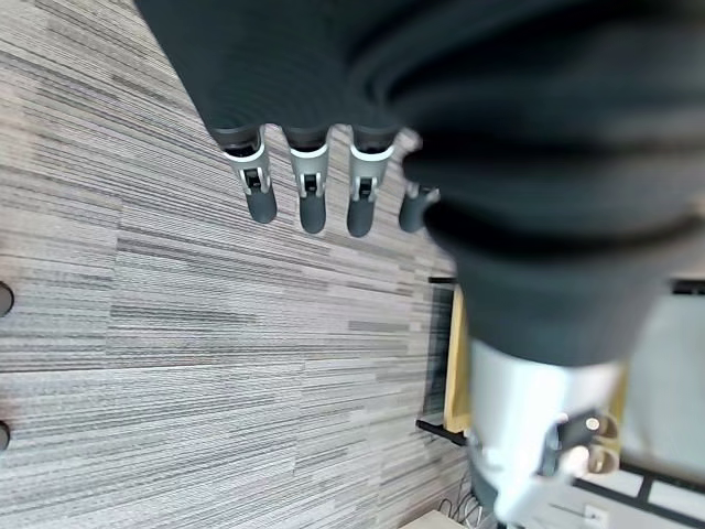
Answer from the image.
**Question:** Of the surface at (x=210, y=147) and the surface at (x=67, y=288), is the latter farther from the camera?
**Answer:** nope

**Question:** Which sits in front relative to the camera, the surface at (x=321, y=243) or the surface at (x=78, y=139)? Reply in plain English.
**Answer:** In the depth comparison of the surface at (x=321, y=243) and the surface at (x=78, y=139), the closer one is the surface at (x=78, y=139).

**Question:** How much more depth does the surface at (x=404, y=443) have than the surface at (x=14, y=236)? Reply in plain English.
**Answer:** Subtracting the depth of the surface at (x=14, y=236) from that of the surface at (x=404, y=443) gives 67.2 cm.

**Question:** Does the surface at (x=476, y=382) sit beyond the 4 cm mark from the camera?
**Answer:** yep

